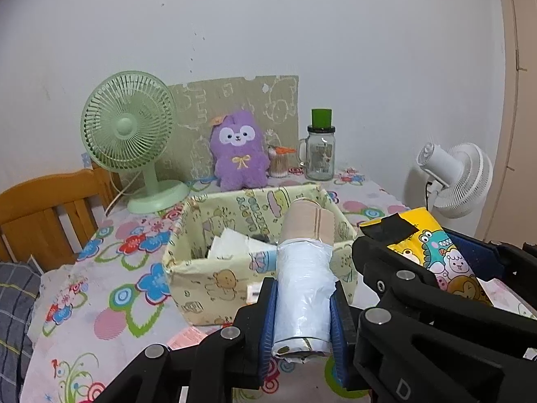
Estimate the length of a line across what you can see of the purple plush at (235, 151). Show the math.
Real size ≈ 12.5 cm
Edge pixels: (213, 155), (262, 147)
Apparent size = √((262 − 213)² + (155 − 147)²) = 50 px
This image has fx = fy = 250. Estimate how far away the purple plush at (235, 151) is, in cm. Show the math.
Depth = focal length × real size / apparent size = 250 × 12.5 / 50 = 62.5 cm
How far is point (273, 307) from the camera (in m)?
0.100
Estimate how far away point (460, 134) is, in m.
0.888
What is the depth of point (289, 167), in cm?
70.6
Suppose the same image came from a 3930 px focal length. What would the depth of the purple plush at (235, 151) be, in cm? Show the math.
Depth = focal length × real size / apparent size = 3930 × 12.5 / 50 = 982.5 cm
